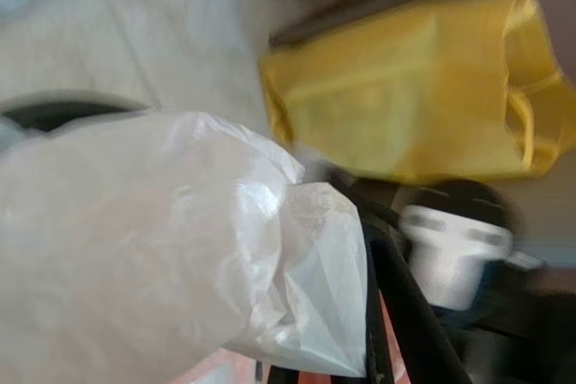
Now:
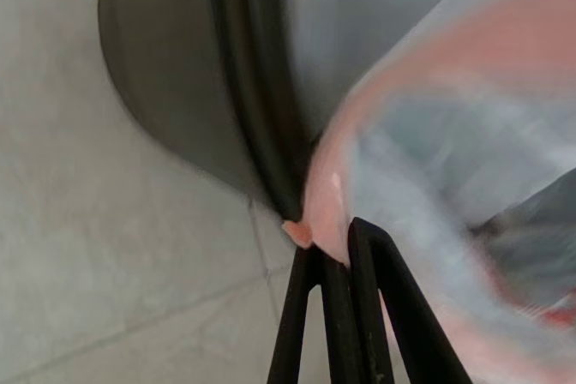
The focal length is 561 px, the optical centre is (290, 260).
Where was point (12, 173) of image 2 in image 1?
out of view
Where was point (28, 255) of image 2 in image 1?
out of view
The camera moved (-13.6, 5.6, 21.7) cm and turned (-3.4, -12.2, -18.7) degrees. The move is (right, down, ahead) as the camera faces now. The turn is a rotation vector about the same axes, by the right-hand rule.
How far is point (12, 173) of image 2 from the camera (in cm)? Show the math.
Same point in image 1: out of view, so can't triangulate
Depth by eye ≈ 37.0 cm
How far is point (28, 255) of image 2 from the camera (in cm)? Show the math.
Same point in image 1: out of view, so can't triangulate
Depth by eye ≈ 38.7 cm
